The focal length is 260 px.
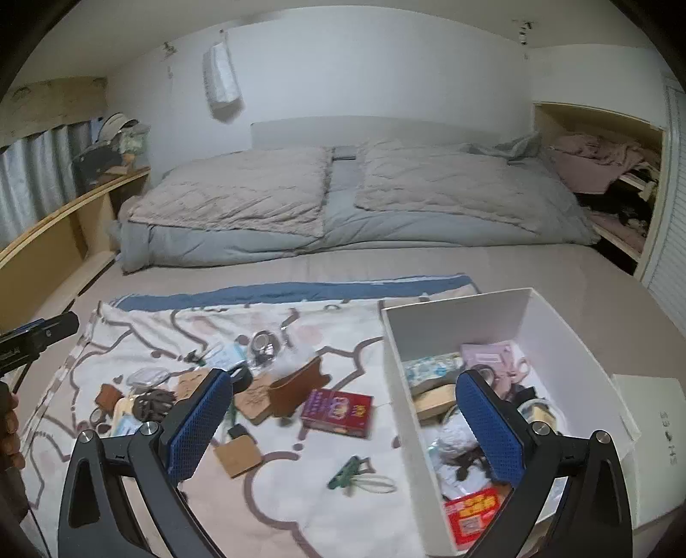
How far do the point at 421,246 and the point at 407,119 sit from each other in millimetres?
622

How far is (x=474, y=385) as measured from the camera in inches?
3.61

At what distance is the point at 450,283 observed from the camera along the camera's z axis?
58.3cm

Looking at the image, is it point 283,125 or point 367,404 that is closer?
point 367,404

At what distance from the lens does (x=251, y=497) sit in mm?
232

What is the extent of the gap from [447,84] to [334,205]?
2.678 feet

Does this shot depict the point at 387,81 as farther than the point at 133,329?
Yes

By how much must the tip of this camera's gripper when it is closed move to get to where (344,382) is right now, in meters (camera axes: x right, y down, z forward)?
(-0.002, 0.094, 0.255)

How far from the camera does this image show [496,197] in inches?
29.46

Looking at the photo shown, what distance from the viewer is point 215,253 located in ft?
2.36

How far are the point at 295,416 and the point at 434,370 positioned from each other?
21.7cm

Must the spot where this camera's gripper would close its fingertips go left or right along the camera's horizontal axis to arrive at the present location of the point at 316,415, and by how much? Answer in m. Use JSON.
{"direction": "left", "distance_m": 0.038}

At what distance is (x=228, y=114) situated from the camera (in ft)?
2.81

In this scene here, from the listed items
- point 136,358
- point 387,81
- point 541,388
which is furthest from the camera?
point 387,81

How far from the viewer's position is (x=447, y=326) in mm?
377

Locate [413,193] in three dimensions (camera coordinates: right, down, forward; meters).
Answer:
(0.212, -0.317, 0.765)

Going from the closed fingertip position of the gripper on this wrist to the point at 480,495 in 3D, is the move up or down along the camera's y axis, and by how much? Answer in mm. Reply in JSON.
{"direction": "down", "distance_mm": 164}

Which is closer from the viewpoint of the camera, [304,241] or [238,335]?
[238,335]

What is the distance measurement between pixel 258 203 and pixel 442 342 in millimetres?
648

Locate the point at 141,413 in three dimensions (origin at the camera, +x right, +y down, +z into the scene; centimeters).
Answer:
(-28.8, 16.7, 26.5)

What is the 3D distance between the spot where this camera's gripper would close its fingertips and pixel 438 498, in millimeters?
138

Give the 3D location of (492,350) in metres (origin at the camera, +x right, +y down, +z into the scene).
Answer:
(0.248, 0.093, 0.391)

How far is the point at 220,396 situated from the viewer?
9.3 cm

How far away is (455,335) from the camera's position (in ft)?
1.28

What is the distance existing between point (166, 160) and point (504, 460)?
55.84 inches

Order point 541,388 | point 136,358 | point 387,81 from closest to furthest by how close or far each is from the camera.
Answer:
point 541,388
point 136,358
point 387,81

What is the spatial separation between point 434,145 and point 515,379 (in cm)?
102.9
